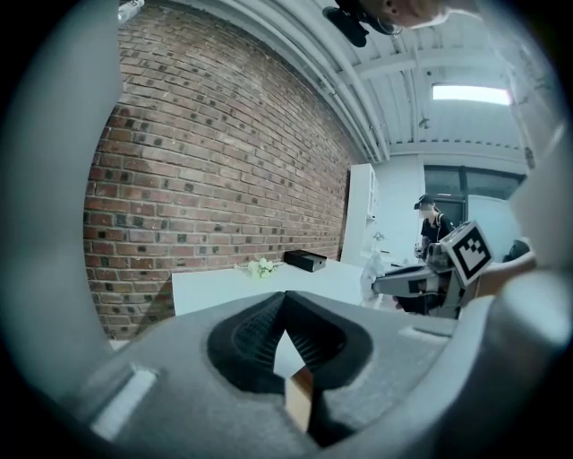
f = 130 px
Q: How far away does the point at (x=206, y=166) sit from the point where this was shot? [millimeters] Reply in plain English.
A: The point at (x=206, y=166) has a depth from the camera of 561 mm.
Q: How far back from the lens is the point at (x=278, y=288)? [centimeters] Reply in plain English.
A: Seen from the camera, the point at (x=278, y=288) lies at a depth of 60.1 cm.
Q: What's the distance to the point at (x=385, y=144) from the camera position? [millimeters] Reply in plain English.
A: The z-distance from the camera to the point at (x=385, y=144) is 1764 mm.
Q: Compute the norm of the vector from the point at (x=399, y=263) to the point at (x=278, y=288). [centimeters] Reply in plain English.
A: The distance of the point at (x=399, y=263) from the point at (x=278, y=288) is about 189.0 cm.
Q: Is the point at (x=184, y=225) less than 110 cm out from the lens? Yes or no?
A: Yes
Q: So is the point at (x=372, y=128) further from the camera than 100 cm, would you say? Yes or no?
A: Yes
